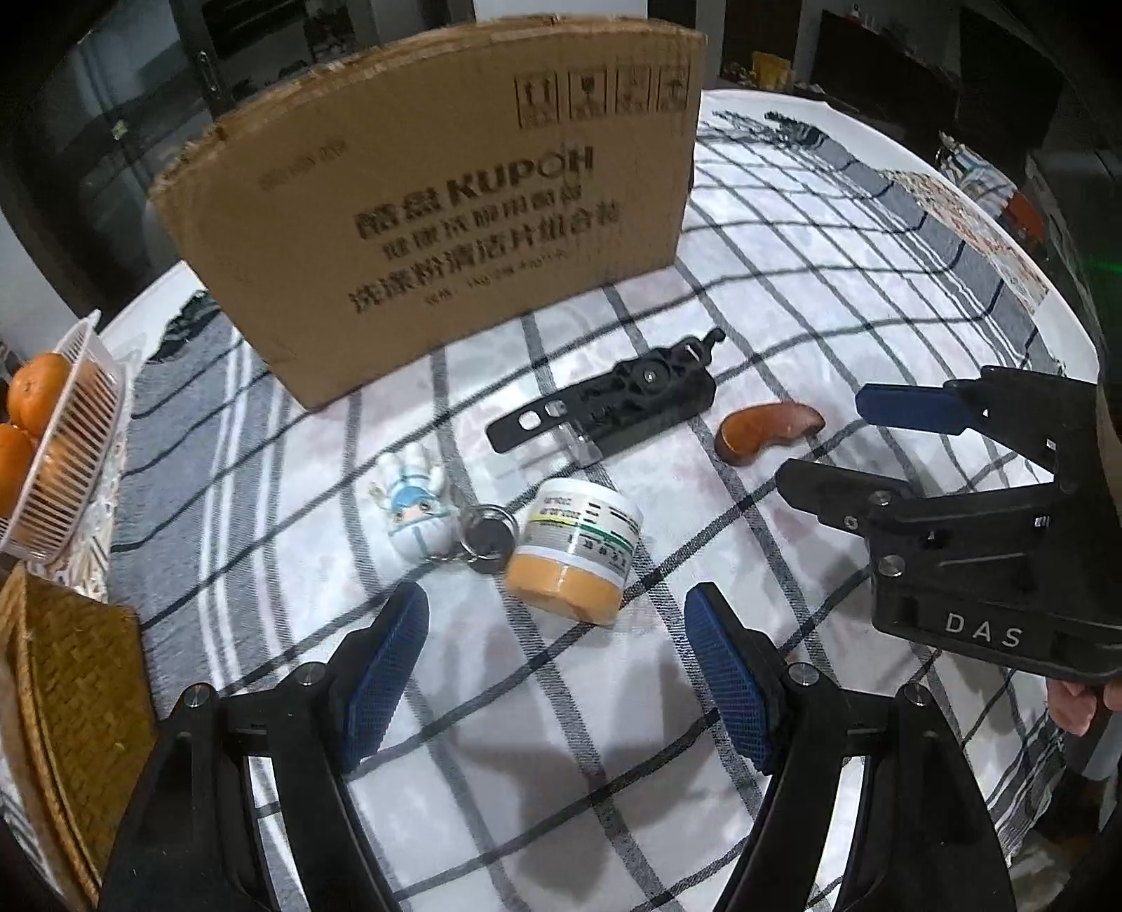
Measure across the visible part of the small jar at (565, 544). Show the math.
Actual size ≈ 3.6 cm
Edge pixels: (523, 531), (629, 566)
Size in pixels = √((629 − 523)² + (566 − 531)²) = 112 px
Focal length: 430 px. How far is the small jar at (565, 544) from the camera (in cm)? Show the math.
Distance from the camera = focal length × actual size ÷ size in pixels = 430 × 3.6 ÷ 112 = 13.8 cm
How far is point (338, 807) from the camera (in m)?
0.043
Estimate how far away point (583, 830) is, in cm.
12.0
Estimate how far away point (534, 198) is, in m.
0.157
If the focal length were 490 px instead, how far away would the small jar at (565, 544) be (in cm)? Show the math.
Distance from the camera = focal length × actual size ÷ size in pixels = 490 × 3.6 ÷ 112 = 15.8 cm
